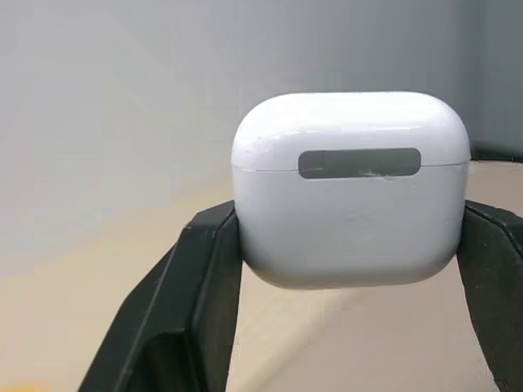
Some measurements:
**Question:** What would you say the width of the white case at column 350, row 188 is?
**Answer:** about 5 cm

